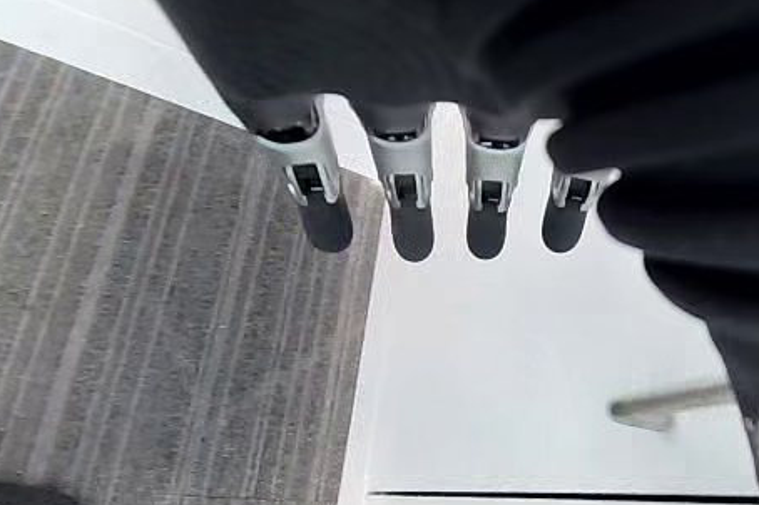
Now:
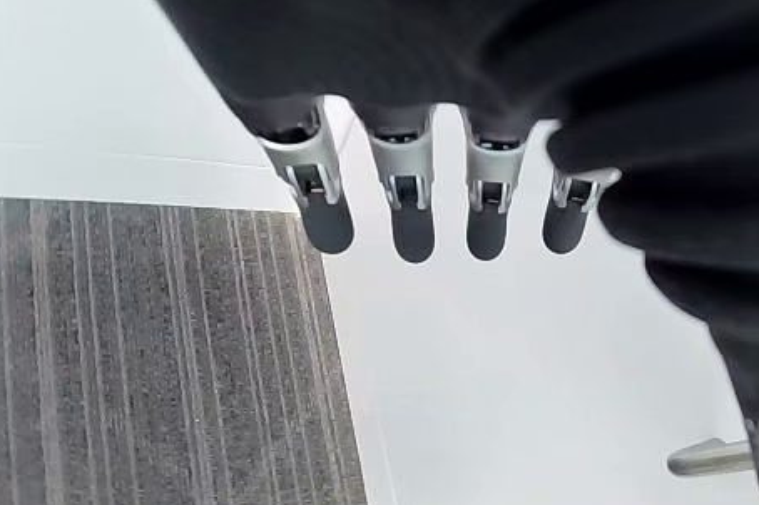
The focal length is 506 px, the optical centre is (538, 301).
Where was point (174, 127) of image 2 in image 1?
hidden
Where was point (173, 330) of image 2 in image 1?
[229, 243]
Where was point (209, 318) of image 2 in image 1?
[265, 243]
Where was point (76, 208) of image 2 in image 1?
[186, 115]
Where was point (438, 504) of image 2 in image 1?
[406, 463]
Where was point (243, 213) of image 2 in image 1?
hidden
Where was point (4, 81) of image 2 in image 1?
out of view
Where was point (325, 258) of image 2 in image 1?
[380, 224]
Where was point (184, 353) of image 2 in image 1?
[231, 264]
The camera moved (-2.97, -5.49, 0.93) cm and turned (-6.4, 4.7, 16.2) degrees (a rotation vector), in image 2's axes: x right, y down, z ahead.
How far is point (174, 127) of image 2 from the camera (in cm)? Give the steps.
In image 1: hidden, so can't triangulate
Depth by eye ~ 46.7 cm
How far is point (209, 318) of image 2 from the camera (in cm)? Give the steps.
In image 1: (265, 243)
Lens distortion: small
With the camera's turn undone = (265, 243) rotated by (6.4, -4.7, -16.2) degrees = (192, 271)
Parallax in y = 271 - 318 = -47 px
Pixels from centre = 271 - 301 = -30 px
Depth = (focal length * move down - pixels from centre * move ahead) / parallax = (506 * (-5.49) - (-30) * 0.93) / (-47) = (-2777.94 - (-27.9)) / (-47) = -2750.04 / (-47) = 58.5 cm
